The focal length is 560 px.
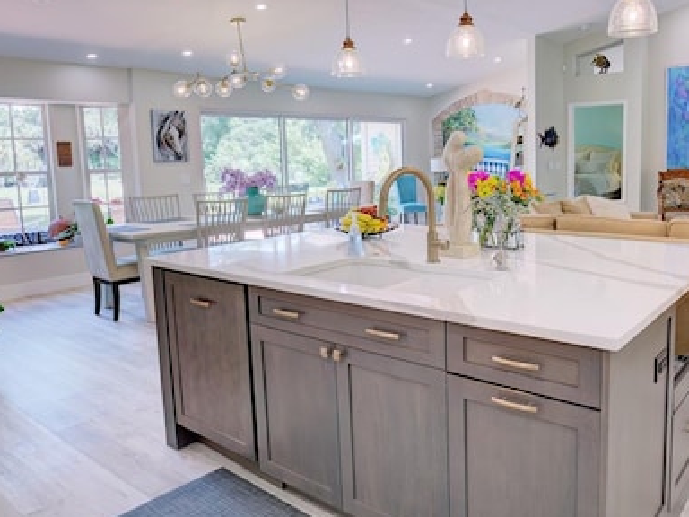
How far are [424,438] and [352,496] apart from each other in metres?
0.44

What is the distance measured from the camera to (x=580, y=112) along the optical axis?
749 centimetres

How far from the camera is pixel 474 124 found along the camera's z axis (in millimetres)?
10617

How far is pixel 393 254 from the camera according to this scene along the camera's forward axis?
8.00 ft

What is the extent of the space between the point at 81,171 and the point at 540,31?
5.62m

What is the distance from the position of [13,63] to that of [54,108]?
64cm

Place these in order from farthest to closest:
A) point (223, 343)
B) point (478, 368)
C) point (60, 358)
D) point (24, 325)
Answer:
point (24, 325) → point (60, 358) → point (223, 343) → point (478, 368)

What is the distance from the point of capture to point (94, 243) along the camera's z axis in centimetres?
499

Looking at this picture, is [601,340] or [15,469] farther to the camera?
[15,469]

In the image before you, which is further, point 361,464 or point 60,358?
point 60,358

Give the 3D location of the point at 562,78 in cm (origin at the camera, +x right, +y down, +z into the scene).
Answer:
(304, -251, 738)

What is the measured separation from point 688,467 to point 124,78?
6564mm

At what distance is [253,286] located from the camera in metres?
2.21

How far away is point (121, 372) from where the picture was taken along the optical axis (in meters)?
3.93

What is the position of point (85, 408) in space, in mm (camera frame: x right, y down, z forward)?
(-1403, 815, 3404)

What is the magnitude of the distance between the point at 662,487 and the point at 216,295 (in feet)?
5.84

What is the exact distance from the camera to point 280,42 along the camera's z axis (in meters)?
5.98

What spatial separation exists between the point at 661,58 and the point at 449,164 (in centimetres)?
666

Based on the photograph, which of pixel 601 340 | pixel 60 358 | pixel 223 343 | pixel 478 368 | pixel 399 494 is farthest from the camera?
pixel 60 358

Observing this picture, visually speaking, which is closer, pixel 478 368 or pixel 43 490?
pixel 478 368

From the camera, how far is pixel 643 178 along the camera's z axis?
24.2 ft

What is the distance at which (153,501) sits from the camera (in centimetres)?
245

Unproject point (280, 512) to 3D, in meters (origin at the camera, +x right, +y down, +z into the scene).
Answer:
(-0.23, 0.97, 2.29)
